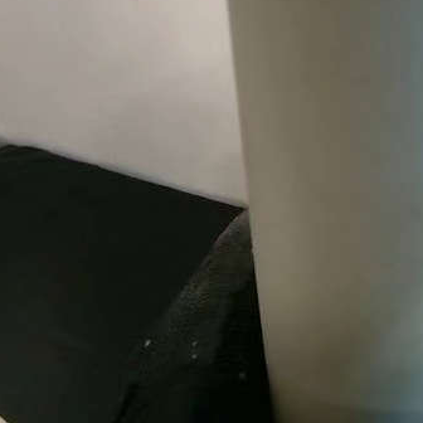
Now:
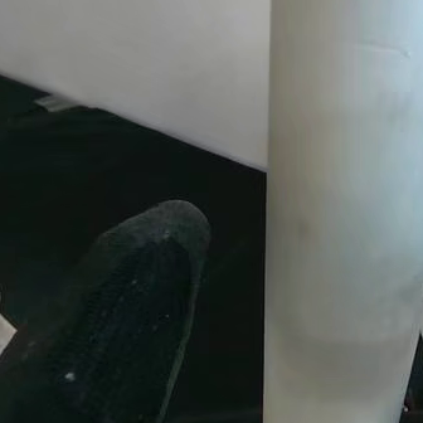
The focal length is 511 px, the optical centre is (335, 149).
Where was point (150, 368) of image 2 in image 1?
on the gripper
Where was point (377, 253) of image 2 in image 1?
moved
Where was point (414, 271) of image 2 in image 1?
moved
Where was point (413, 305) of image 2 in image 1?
moved
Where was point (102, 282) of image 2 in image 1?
on the gripper
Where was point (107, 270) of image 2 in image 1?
on the gripper
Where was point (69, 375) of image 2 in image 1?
on the gripper
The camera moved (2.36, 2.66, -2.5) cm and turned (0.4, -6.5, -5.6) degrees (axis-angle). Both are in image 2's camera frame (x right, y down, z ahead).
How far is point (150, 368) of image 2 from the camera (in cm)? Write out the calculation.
In image 1: it moves with the camera, so can't triangulate
Depth ≈ 7.0 cm
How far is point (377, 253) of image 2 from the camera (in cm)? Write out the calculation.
In image 1: it moved, so can't triangulate
Depth ≈ 8.4 cm
